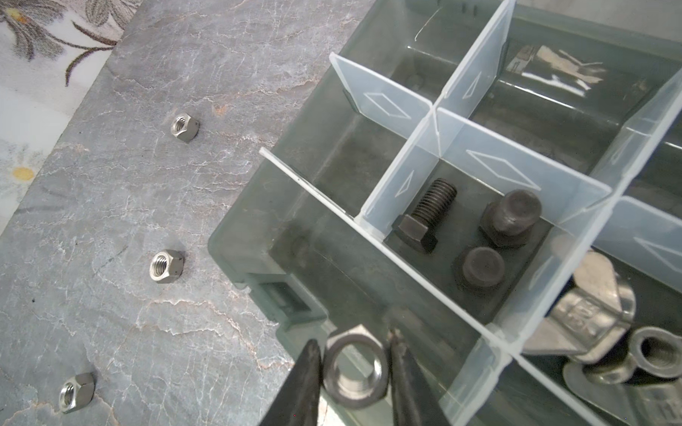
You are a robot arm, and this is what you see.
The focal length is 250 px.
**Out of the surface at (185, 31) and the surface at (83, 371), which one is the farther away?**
The surface at (185, 31).

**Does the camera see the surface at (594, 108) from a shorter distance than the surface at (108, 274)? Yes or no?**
Yes.

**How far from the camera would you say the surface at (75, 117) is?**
38.4 centimeters.

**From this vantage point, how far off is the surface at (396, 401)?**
6.9 centimeters.

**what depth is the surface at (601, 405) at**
10.5 centimeters.

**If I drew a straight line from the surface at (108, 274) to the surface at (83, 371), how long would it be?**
8.0 centimeters.

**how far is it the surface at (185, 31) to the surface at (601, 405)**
48.0 centimeters.

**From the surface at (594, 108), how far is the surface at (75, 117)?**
57.9 centimeters.

